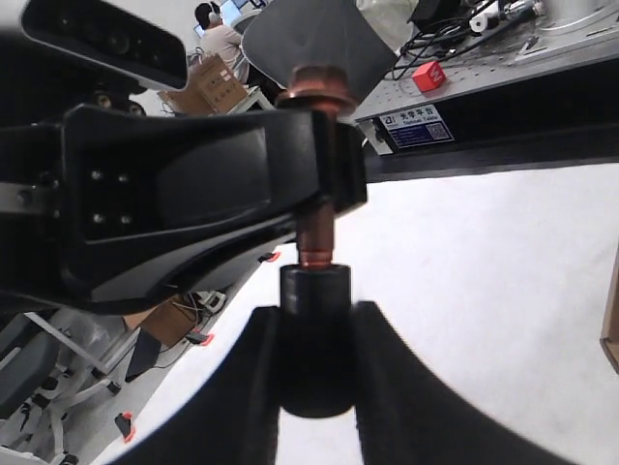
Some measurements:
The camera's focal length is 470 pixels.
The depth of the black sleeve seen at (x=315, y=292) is 0.11 m.
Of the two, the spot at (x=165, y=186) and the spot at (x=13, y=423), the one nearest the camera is the spot at (x=165, y=186).
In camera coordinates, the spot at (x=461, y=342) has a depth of 0.40 m.
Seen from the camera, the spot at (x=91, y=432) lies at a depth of 2.48 m.
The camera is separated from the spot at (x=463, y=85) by 0.63 m.
